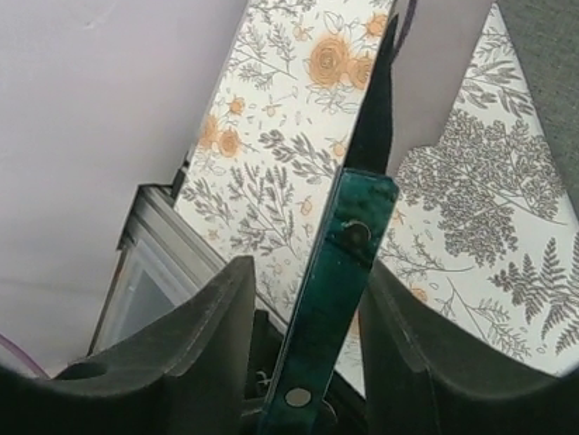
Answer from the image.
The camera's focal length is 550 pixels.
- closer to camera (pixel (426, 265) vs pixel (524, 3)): Pixel (524, 3).
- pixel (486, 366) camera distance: 7.7 centimetres.
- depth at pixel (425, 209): 42.2 centimetres.
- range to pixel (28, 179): 55.1 centimetres.
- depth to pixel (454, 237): 40.7 centimetres.
